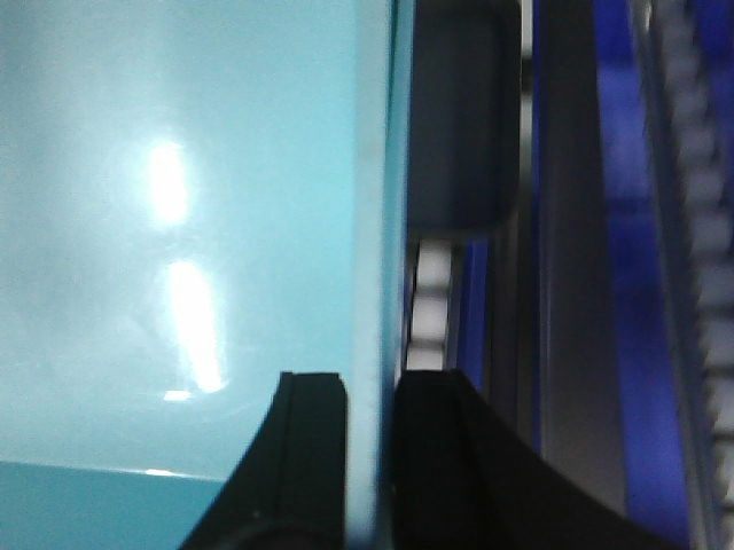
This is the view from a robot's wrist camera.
Operator: The spot at pixel x=565, y=131 is it farther from camera than the spot at pixel x=116, y=497?
[A] Yes
[B] No
Robot: A
Operator: What's the depth to the spot at pixel x=133, y=422?
[A] 20 cm
[B] 75 cm
[C] 39 cm
[D] 147 cm
Robot: A
Operator: What's the camera depth reading for the spot at pixel x=594, y=313?
[A] 97 cm
[B] 19 cm
[C] 56 cm
[D] 32 cm
Robot: D
Operator: Work out how far the spot at pixel x=49, y=165 is from the camera's viewpoint.
[A] 5 cm
[B] 10 cm
[C] 19 cm
Robot: C
Operator: Is it the case that the spot at pixel x=223, y=281 is closer to the camera than the spot at pixel x=506, y=120?
[A] No
[B] Yes
Robot: B
